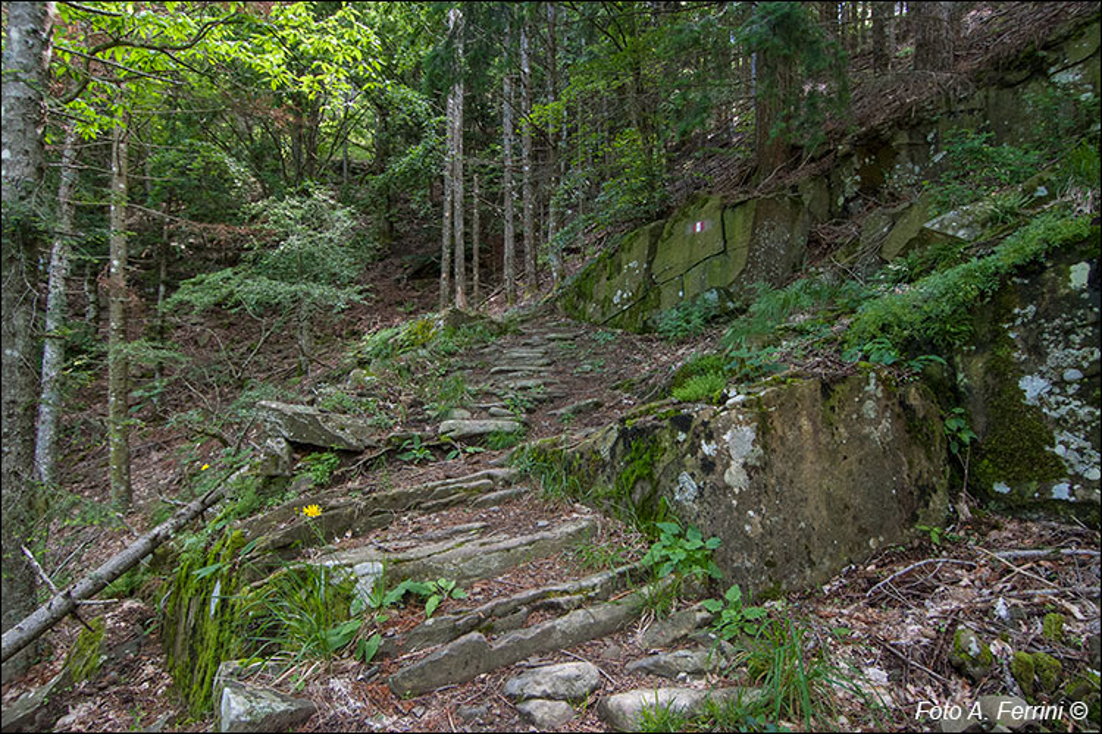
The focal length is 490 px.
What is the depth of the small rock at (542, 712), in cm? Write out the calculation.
Endpoints: (516, 710), (575, 713)
True size ~ 26.4 cm
Size in pixels = sqrt((575 - 516)**2 + (713 - 710)**2) = 59 px
Depth = focal length * true size / size in pixels = 490 * 26.4 / 59 = 219.3 cm
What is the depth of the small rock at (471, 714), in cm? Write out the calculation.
Endpoints: (454, 715), (489, 712)
True size ~ 15.9 cm
Size in pixels = sqrt((489 - 454)**2 + (715 - 712)**2) = 35 px
Depth = focal length * true size / size in pixels = 490 * 15.9 / 35 = 222.6 cm
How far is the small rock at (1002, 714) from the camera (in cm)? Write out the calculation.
Endpoints: (979, 708), (1035, 715)
True size ~ 24.6 cm
Size in pixels = sqrt((1035 - 979)**2 + (715 - 708)**2) = 56 px
Depth = focal length * true size / size in pixels = 490 * 24.6 / 56 = 215.2 cm
